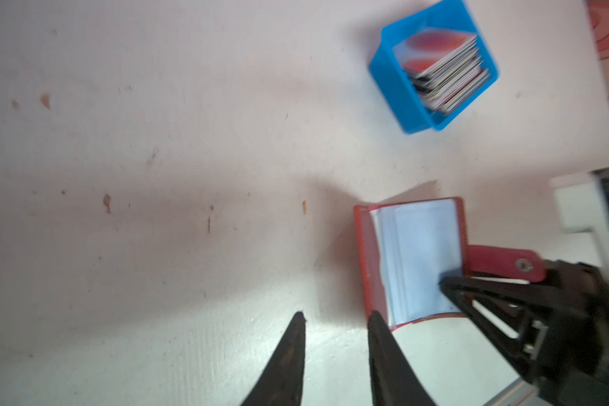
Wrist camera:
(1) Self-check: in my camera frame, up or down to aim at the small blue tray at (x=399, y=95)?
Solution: up
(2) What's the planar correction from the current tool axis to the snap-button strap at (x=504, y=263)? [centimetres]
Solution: 14.1 centimeters right and 5.0 centimeters down
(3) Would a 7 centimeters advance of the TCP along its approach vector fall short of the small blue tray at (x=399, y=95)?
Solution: yes
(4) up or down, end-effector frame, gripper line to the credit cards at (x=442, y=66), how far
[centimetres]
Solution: 8.8 centimeters up
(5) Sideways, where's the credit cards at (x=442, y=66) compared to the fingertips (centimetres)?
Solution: 10.1 centimeters right
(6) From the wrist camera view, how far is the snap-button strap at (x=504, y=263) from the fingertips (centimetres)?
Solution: 17.4 centimeters
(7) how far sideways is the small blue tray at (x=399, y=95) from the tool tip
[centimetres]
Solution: 5.9 centimeters right
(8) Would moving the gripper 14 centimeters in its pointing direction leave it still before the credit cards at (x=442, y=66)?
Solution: yes
